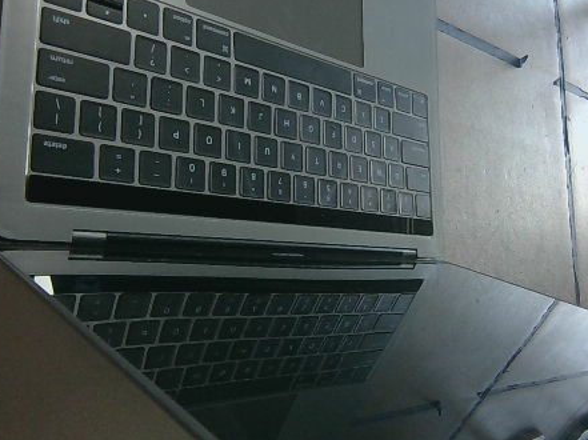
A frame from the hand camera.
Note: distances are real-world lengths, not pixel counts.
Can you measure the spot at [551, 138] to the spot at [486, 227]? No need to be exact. Straight line: 16 centimetres.
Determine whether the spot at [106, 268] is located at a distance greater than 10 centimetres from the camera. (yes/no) yes
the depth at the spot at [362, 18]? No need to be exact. The camera is 41 centimetres from the spot at [362, 18].
